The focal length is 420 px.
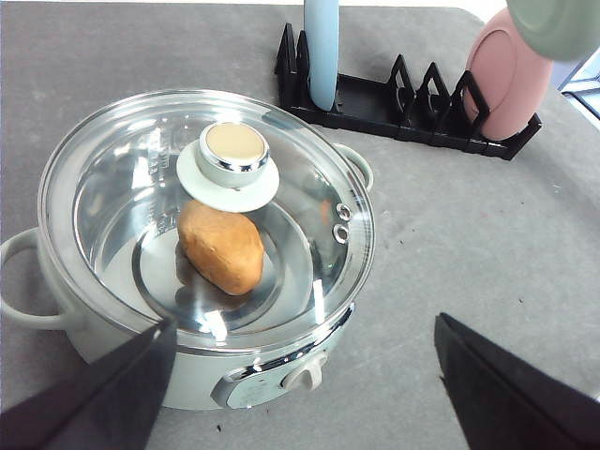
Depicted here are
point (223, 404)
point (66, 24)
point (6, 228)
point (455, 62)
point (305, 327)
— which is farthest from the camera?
point (455, 62)

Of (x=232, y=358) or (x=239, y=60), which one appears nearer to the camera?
(x=232, y=358)

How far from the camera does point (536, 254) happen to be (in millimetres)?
602

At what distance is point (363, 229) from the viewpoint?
35.1 centimetres

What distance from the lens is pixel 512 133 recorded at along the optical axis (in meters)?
0.664

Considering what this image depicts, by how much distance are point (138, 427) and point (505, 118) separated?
0.665 m

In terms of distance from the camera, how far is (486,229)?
60.4 centimetres

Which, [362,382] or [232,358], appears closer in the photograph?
[232,358]

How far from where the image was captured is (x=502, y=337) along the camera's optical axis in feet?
1.635

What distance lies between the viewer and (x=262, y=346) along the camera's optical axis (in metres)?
0.266

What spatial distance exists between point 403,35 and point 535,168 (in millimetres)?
391

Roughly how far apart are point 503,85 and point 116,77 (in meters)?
0.541

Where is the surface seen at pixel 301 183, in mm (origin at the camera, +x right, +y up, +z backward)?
(-10, 40, -413)

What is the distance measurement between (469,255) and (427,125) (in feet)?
0.793

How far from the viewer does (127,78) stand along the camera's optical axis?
1.896 feet

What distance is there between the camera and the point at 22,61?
0.541m

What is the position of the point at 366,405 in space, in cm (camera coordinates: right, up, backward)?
(5.1, -17.2, -40.5)

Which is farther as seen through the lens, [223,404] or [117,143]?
[117,143]

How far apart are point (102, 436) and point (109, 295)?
19.0 centimetres

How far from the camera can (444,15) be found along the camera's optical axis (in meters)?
1.024

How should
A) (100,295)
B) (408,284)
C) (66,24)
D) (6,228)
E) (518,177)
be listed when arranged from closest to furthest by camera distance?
(100,295)
(6,228)
(408,284)
(66,24)
(518,177)

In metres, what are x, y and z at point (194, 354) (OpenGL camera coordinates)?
(-0.069, -0.076, -0.250)
